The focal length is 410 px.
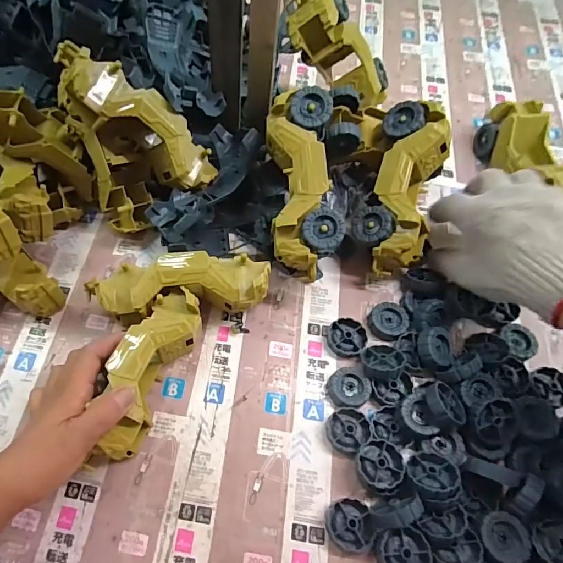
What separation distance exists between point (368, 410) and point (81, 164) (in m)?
0.388

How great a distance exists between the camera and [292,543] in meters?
0.321

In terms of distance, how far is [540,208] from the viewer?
0.399m

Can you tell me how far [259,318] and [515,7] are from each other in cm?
72.4

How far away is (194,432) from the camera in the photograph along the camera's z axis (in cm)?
35.3

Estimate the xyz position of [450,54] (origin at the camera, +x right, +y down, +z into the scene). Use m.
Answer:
(0.244, -0.335, 0.715)

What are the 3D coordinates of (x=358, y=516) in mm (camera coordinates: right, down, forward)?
(61, 198, 333)

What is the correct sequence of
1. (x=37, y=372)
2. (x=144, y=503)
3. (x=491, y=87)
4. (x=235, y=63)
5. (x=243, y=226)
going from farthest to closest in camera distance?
(x=491, y=87) > (x=243, y=226) > (x=235, y=63) > (x=37, y=372) > (x=144, y=503)

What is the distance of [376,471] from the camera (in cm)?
34.3

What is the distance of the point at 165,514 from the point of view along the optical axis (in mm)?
313

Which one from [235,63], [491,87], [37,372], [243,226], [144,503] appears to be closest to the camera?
[144,503]

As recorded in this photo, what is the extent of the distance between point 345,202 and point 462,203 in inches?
4.70

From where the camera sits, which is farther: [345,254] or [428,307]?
[345,254]

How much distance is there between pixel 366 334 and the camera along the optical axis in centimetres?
43.2

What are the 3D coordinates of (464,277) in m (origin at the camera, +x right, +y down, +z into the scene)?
(0.165, 0.001, 0.416)

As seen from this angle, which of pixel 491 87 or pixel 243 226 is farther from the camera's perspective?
pixel 491 87

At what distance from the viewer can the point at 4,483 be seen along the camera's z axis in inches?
9.62

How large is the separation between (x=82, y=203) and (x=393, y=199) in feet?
1.145

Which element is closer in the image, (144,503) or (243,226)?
(144,503)

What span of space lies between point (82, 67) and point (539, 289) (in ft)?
1.371

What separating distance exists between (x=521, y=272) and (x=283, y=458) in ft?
0.822

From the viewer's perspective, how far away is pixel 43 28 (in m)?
0.441

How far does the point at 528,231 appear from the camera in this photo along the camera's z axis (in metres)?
0.385
